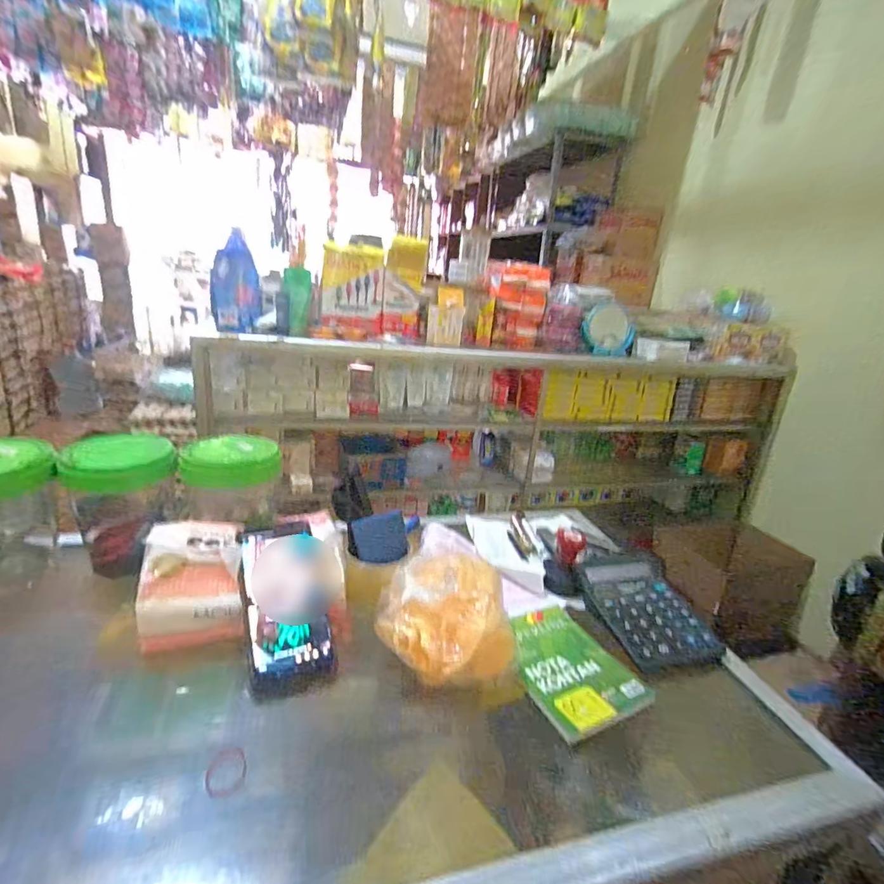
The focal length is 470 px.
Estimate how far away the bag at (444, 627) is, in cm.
47.4
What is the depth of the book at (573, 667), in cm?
48.4
